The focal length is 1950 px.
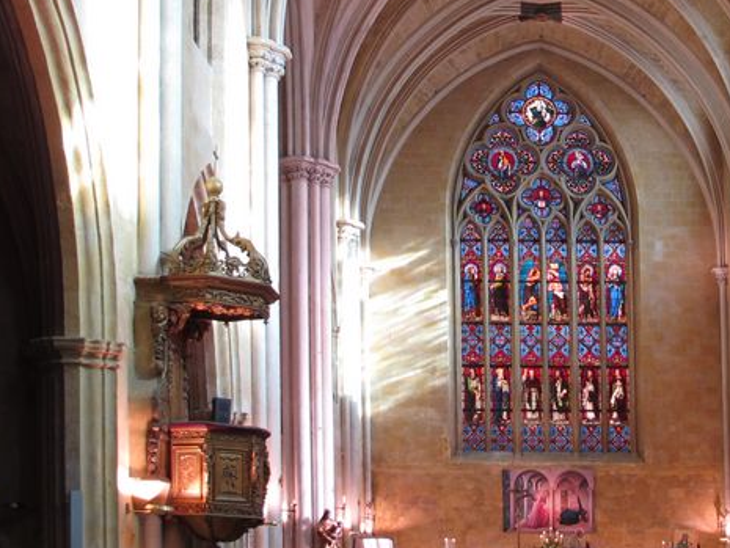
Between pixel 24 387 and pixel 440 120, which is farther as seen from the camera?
pixel 440 120

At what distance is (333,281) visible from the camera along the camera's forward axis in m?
35.2

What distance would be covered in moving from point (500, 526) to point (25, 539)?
22945mm

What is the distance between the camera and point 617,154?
41009mm

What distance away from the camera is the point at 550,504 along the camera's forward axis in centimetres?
3902

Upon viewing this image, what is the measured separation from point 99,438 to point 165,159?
9.47 ft

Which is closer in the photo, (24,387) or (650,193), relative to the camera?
(24,387)

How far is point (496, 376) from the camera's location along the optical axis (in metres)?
40.5

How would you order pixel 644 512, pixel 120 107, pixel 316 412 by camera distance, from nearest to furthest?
pixel 120 107 < pixel 316 412 < pixel 644 512

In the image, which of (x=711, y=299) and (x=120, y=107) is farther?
(x=711, y=299)

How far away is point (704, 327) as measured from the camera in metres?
39.9

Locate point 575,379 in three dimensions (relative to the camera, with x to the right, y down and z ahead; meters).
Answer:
(4.36, 2.19, 40.35)

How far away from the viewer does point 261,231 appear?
23.2m

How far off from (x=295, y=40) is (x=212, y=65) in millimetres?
10092

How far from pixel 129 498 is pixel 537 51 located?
26100mm

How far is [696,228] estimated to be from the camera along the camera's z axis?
1583 inches

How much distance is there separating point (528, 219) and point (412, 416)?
496 centimetres

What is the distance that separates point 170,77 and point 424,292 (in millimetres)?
23865

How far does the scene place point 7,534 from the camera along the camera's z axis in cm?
1701

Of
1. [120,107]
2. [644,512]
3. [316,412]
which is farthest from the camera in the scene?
[644,512]

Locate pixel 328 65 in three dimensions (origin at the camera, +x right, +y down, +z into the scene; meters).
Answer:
(-0.57, -3.30, 30.90)

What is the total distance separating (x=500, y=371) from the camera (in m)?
40.5

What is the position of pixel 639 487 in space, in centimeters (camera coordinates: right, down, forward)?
(552, 430, 3907)
